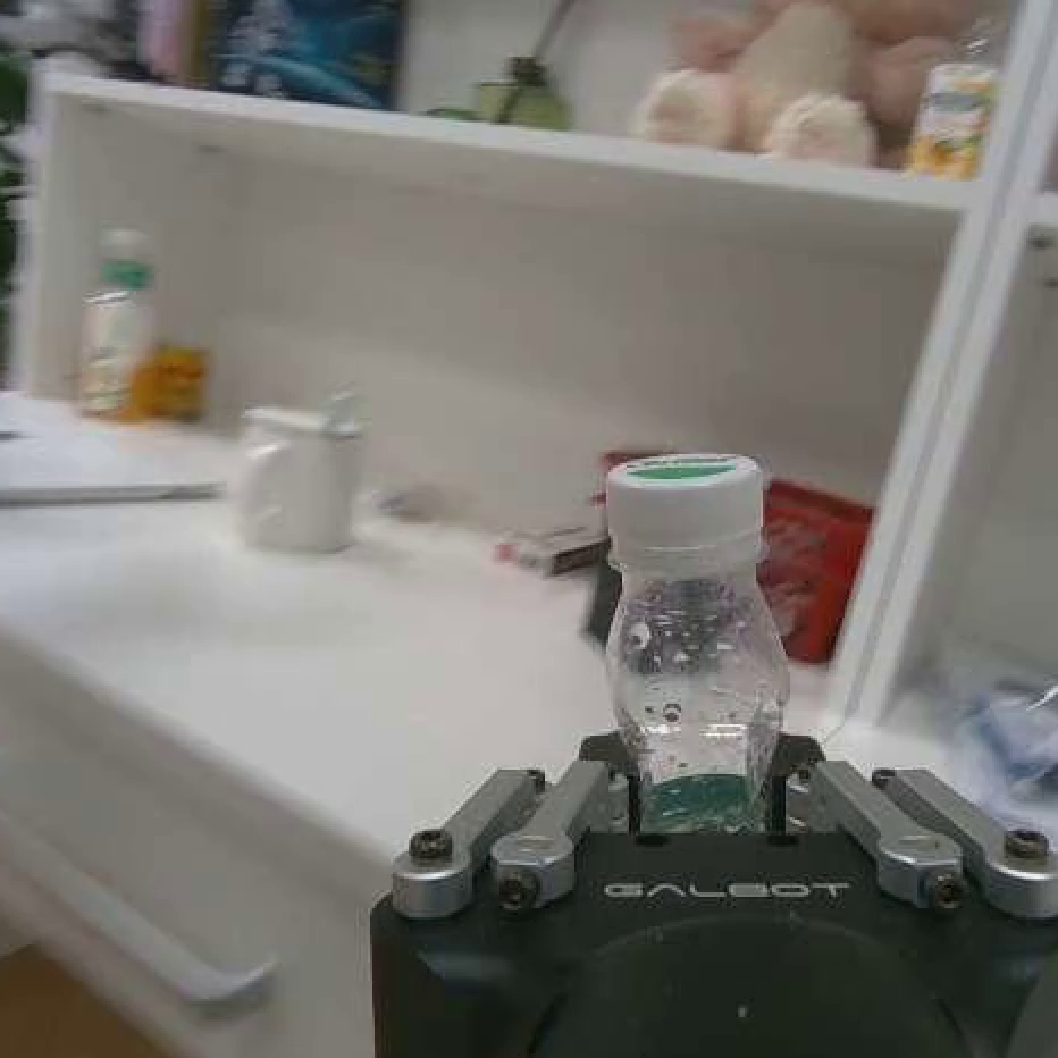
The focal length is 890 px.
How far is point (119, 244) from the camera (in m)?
0.93
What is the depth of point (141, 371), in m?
0.97
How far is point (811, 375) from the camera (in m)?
0.81
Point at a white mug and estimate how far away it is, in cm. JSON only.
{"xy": [296, 482], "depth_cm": 67.0}
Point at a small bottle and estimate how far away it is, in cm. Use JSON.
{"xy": [121, 323], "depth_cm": 93.9}
